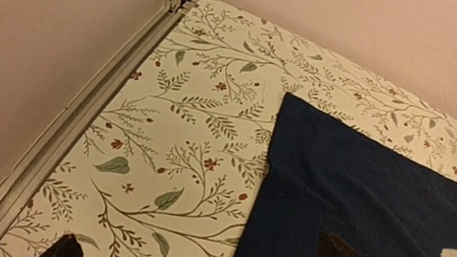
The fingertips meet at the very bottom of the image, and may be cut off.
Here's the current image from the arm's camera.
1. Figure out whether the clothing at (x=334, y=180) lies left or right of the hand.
right
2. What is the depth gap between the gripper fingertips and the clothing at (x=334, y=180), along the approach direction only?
20.0 centimetres
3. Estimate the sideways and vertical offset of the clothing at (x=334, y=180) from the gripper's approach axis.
15.2 centimetres right; 15.2 centimetres down
